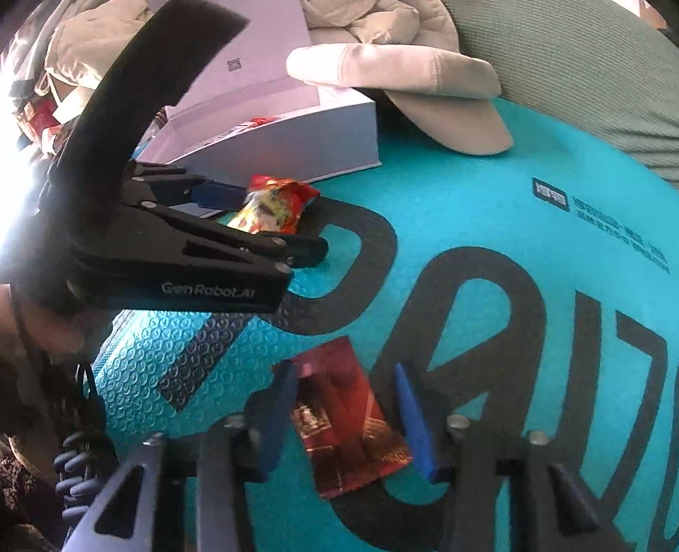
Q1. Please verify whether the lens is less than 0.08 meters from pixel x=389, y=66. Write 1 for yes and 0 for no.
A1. 0

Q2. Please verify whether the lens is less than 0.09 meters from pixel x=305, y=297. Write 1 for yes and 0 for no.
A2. 0

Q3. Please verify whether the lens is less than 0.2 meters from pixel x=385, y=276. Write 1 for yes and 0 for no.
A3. 1

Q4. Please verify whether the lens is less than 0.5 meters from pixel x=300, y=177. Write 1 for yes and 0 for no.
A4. 1

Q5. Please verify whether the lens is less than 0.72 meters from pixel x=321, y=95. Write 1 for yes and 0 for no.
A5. 1

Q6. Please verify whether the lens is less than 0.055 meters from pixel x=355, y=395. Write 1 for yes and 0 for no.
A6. 0

